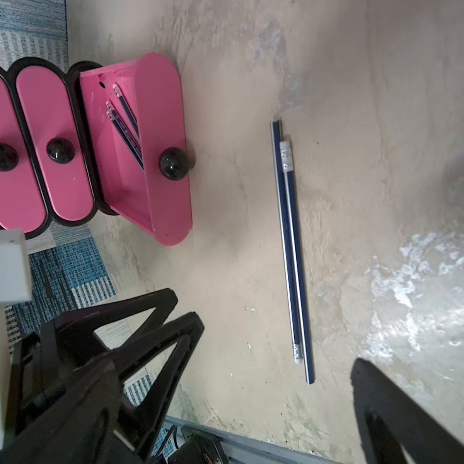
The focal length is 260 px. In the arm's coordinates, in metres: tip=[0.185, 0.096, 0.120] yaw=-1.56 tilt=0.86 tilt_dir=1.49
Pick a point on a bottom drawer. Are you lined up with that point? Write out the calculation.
Bottom drawer: pixel (165, 120)
Spot straight below the gripper: (372, 270)
Gap right in the picture ≈ -0.203 m
Gap up in the picture ≈ 0.077 m
Picture right, in the arm's axes = (cos(yaw), sin(yaw)) = (cos(-1.56), sin(-1.56)) = (0.011, -1.000)
Picture up, in the arm's axes = (-sin(yaw), cos(yaw)) = (1.000, 0.011)
Move = gap right × picture right + gap up × picture up = -0.203 × (0.011, -1.000) + 0.077 × (1.000, 0.011) = (0.075, 0.204) m
New position = tip + move = (0.185, 0.096) + (0.075, 0.204) = (0.260, 0.300) m
Length of the move = √(0.075² + 0.204²) = 0.217 m
Lined up (within 0.02 m)? 0.217 ≥ 0.02, so no
